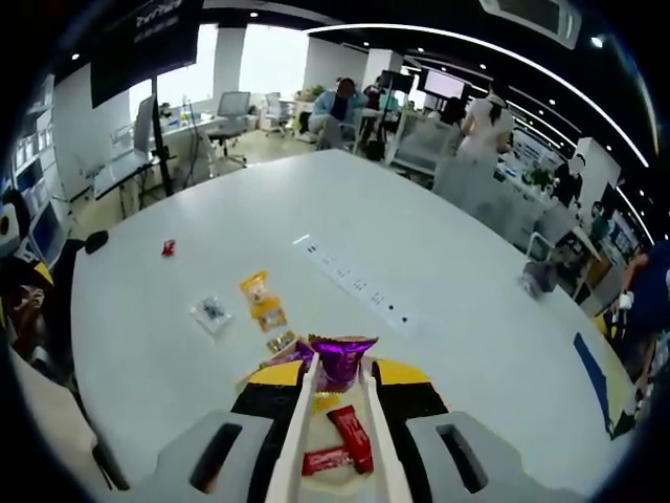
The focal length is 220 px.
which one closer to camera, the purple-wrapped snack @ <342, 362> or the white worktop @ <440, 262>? the purple-wrapped snack
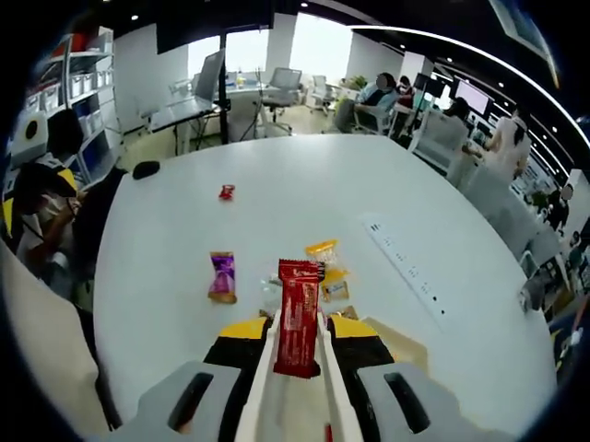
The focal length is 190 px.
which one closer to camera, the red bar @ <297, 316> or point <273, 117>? the red bar @ <297, 316>
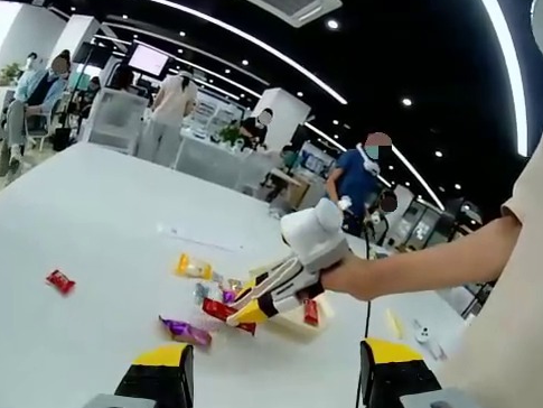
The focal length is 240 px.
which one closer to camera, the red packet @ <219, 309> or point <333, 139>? the red packet @ <219, 309>
